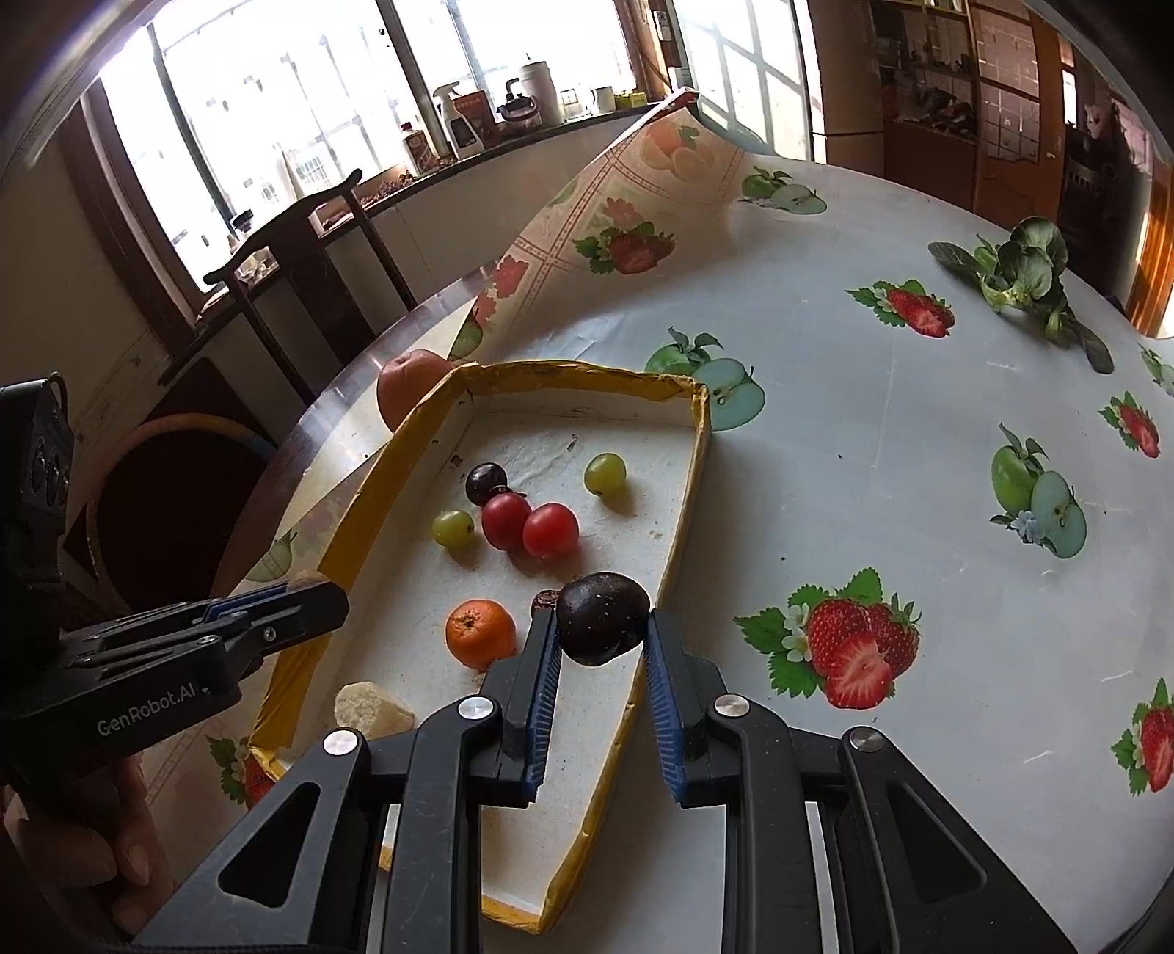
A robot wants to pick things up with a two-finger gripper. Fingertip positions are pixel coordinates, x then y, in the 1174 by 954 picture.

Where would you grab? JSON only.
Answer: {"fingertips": [[477, 537], [597, 539]]}

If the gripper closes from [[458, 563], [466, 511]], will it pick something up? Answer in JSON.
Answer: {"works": true}

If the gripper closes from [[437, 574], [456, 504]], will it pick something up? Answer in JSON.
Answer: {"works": true}

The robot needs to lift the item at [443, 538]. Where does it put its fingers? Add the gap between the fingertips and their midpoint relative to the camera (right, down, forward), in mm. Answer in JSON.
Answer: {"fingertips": [[430, 562], [486, 509]], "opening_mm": 48, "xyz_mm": [-86, 19, 266]}

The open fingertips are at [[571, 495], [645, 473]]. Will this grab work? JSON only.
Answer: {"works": true}

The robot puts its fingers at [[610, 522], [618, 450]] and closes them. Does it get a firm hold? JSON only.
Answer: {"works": true}

